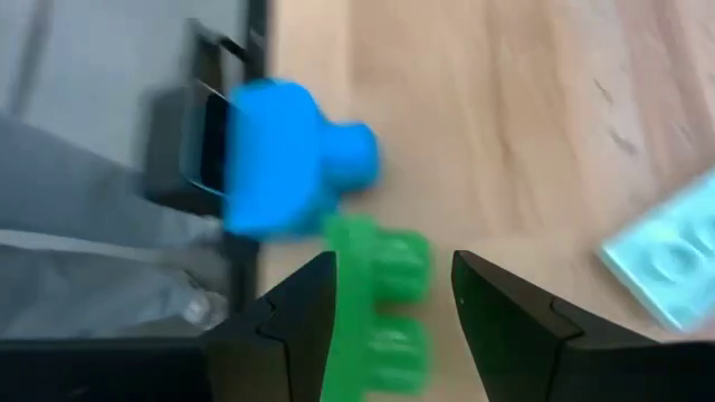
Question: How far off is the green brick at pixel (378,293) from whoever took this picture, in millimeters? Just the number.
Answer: 127

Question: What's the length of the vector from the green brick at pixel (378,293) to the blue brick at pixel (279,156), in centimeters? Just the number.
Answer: 6.4

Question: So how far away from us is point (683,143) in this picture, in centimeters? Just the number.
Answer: 13.4

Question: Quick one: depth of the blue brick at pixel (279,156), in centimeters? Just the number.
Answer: 14.1

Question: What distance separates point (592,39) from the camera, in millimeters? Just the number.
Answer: 152

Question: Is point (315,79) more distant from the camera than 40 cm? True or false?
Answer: false

